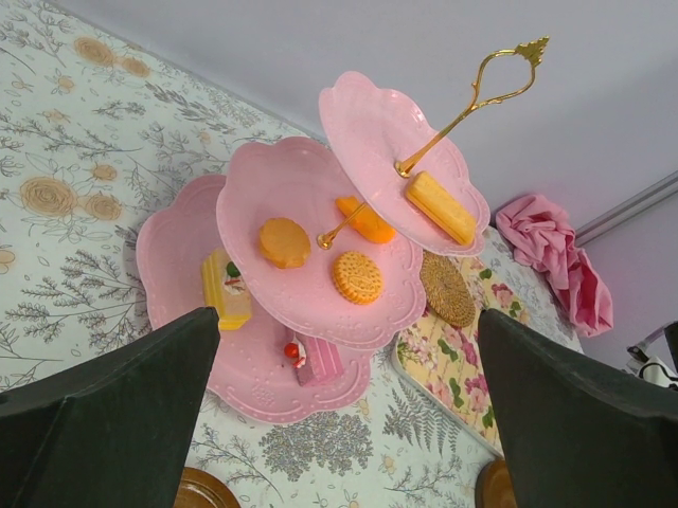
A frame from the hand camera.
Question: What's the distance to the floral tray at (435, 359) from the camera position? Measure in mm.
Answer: 561 mm

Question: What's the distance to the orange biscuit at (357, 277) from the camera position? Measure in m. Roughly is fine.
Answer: 0.37 m

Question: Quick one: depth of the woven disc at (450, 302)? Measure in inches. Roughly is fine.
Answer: 25 in

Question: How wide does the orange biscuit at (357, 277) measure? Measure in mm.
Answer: 47 mm

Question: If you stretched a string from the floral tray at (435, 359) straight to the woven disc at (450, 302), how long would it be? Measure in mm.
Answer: 95 mm

